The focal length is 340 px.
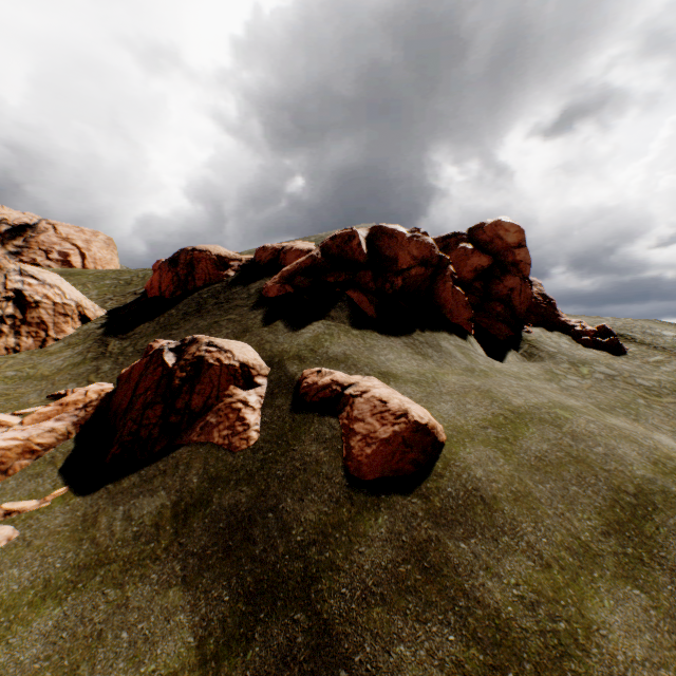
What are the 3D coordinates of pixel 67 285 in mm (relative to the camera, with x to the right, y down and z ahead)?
(-17522, -3381, 21859)

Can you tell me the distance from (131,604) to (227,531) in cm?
212

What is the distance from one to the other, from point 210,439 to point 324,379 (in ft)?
12.9

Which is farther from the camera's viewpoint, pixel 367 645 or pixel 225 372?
pixel 225 372

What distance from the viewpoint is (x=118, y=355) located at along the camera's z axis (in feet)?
57.0

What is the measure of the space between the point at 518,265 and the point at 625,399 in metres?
11.8

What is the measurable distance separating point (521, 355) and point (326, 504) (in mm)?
17469

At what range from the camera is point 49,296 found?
19969mm

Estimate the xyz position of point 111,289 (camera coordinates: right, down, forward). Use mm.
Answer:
(-19607, -4159, 29250)

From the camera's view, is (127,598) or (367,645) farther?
(127,598)

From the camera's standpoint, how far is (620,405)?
607 inches

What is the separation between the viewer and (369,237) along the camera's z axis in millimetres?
19406

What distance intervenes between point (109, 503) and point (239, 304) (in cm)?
1101

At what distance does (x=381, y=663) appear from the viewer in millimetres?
5453

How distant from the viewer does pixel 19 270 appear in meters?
19.4

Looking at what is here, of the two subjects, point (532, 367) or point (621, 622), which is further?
point (532, 367)

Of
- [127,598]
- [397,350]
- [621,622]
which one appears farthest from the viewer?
[397,350]

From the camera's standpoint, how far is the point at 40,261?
144ft

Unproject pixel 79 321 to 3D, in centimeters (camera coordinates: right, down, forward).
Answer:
(-1634, -104, 2139)

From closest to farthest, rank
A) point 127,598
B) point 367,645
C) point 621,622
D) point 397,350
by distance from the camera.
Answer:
1. point 367,645
2. point 621,622
3. point 127,598
4. point 397,350

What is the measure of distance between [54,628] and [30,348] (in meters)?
17.6

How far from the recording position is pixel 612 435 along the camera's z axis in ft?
36.1

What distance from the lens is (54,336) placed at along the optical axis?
19.7 metres
